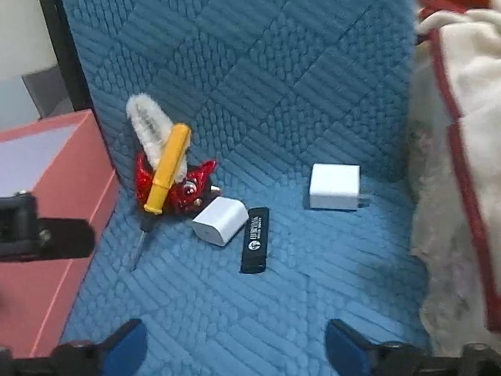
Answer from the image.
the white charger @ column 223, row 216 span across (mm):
55
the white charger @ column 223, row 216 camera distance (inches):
15
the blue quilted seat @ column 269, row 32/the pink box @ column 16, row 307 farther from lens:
blue quilted seat
